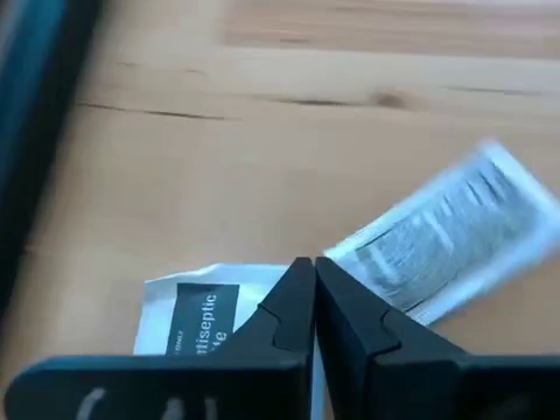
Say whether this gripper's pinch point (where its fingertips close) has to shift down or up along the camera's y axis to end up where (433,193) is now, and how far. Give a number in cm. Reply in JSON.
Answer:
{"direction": "up", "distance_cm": 2.5}

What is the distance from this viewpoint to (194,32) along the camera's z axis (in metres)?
0.13

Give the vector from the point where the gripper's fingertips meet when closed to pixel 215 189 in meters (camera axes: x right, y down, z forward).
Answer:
(-0.031, -0.027, 0.007)

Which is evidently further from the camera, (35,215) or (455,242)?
(35,215)

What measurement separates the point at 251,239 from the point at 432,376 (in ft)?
0.24

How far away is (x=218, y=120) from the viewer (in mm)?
121

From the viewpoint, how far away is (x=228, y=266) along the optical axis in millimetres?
110

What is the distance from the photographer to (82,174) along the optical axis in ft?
0.41

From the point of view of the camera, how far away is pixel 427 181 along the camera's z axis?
0.349 feet

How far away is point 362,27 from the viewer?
12.0cm

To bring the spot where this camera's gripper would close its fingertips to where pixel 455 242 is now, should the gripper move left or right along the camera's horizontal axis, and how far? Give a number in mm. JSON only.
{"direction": "right", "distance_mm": 37}

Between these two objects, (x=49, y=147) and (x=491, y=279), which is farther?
(x=49, y=147)

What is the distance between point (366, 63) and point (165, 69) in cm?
6.7

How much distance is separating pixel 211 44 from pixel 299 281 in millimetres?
88

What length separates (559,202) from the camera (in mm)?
99

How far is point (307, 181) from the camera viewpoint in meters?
0.11

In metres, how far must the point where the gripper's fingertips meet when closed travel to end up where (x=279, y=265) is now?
0.01

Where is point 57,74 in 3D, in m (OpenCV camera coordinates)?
(-0.080, -0.049, 0.136)

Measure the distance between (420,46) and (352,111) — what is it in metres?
0.03

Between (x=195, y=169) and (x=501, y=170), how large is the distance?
89 mm

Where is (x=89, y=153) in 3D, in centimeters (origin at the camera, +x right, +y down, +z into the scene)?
(-6.4, -1.9, 12.7)

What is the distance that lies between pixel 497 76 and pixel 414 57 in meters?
0.02

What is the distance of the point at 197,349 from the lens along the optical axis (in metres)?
0.10

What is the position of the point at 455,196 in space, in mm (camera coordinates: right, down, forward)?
(49, -4, 104)

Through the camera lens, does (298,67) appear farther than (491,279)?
Yes
